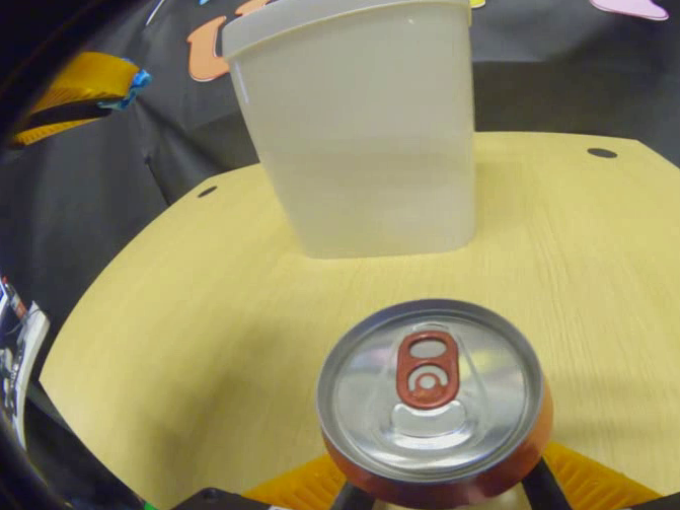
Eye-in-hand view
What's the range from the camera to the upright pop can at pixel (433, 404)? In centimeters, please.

Depth: 8.2 centimeters.

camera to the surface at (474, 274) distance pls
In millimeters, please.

Maybe 245 millimeters.

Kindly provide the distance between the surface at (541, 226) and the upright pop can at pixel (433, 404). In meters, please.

Close to 0.265 meters.

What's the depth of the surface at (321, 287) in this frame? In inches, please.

That's 11.5 inches.

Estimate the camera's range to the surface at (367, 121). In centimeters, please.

I'd say 22.7 centimeters.

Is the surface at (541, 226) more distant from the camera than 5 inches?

Yes

